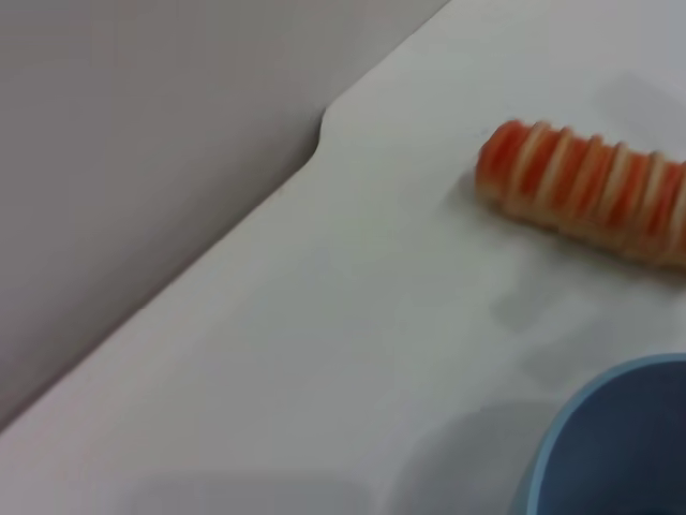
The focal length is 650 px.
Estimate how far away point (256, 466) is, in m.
0.282
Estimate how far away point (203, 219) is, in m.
0.387
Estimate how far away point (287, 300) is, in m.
0.339
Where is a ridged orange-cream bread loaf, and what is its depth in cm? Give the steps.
Location: (590, 192)
Opposite edges: (574, 238), (602, 139)
Size in the image = √((602 − 574)² + (238 − 139)²) = 103 px
Real size ≈ 5.6 cm
Depth = focal length × real size / size in the image = 650 × 5.6 / 103 = 35.3 cm
